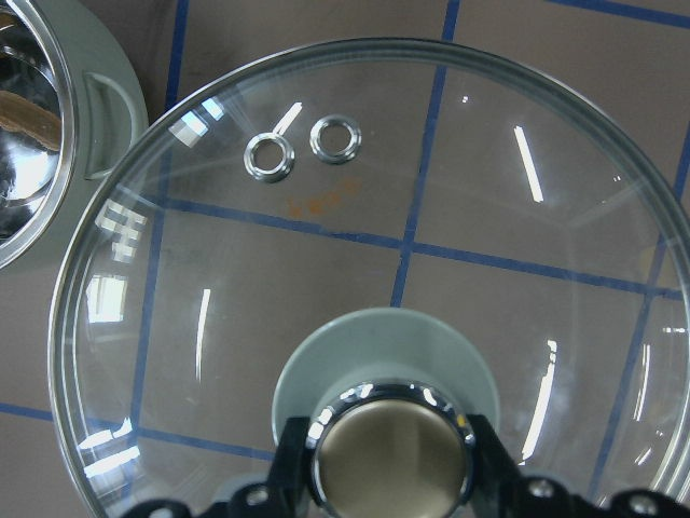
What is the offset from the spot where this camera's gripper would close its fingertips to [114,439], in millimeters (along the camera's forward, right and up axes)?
(40, -106, -14)

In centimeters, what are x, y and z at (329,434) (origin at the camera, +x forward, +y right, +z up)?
(12.4, -0.6, -4.4)

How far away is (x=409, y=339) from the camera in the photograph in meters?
0.144

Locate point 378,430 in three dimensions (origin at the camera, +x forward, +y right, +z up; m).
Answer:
(0.123, 0.007, -0.043)

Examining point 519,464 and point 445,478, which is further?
point 519,464

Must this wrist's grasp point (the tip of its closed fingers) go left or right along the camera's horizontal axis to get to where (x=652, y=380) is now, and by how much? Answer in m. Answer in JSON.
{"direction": "right", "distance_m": 0.109}

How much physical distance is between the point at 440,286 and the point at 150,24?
1.142 feet

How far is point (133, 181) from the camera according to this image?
0.176m

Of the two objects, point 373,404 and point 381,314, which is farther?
point 381,314

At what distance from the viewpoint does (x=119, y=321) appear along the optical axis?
0.651ft

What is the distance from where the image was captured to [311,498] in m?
0.132

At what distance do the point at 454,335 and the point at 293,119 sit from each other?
0.329 ft

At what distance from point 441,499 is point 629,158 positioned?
12.7cm

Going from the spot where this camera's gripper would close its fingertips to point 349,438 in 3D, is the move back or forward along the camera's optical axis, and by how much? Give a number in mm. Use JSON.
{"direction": "back", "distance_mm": 36}

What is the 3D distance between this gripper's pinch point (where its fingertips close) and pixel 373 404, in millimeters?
44

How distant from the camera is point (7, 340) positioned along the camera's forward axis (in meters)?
0.494

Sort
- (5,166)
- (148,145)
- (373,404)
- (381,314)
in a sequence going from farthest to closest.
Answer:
(5,166) > (148,145) > (381,314) > (373,404)

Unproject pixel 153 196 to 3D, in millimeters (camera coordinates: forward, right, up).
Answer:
(186, -74, 22)

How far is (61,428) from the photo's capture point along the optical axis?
0.184m

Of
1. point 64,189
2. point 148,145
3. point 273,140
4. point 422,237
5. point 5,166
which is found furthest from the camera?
point 5,166

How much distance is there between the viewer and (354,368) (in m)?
0.140

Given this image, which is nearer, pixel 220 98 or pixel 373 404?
pixel 373 404

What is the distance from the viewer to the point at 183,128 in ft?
0.570

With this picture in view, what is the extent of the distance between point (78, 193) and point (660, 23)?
1.617 feet

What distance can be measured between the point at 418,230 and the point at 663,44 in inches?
10.98

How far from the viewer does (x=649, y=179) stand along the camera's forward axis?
0.554 ft

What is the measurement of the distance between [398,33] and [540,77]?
0.308 m
